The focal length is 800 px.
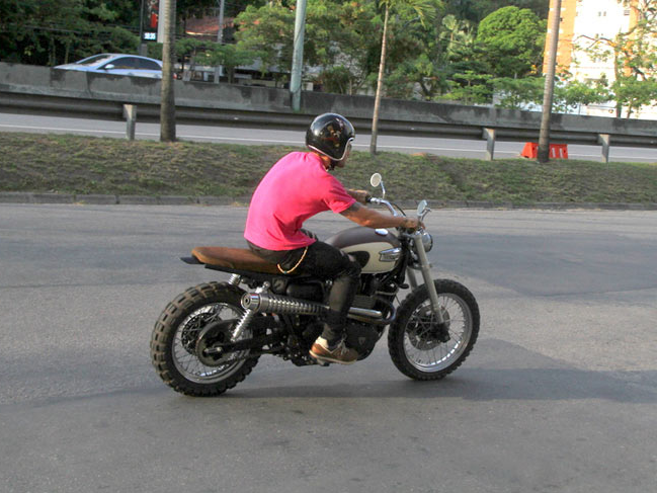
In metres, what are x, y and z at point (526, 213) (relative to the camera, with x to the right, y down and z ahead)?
(3.79, -0.64, 15.33)

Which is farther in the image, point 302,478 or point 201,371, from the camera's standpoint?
point 201,371

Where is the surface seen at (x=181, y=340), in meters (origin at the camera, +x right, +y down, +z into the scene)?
(-0.84, 0.54, 4.62)

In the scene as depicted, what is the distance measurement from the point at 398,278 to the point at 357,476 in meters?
1.57

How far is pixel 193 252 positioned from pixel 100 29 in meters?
33.9

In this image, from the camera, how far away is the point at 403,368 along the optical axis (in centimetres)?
535

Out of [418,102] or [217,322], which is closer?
[217,322]

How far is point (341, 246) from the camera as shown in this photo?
4.82 m

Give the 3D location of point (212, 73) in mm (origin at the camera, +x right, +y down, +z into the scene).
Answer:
(-6239, -9276, 43082)

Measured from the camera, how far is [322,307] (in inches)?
189

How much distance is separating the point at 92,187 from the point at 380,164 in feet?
20.5

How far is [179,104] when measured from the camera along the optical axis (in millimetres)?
21278

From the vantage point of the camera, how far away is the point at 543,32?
2754 inches

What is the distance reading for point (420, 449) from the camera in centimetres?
425

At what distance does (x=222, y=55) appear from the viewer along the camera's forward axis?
34.0 m

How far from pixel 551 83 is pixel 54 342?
16.0m

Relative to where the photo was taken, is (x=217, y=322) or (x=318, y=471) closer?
(x=318, y=471)

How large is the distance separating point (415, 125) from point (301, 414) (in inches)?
670

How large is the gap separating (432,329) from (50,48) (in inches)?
1361

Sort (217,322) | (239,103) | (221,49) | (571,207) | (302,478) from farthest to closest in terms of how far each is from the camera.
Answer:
1. (221,49)
2. (239,103)
3. (571,207)
4. (217,322)
5. (302,478)

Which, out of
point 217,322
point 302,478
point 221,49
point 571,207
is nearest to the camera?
point 302,478

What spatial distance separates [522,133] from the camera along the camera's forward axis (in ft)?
71.4

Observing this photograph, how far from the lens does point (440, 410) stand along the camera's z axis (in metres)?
4.90
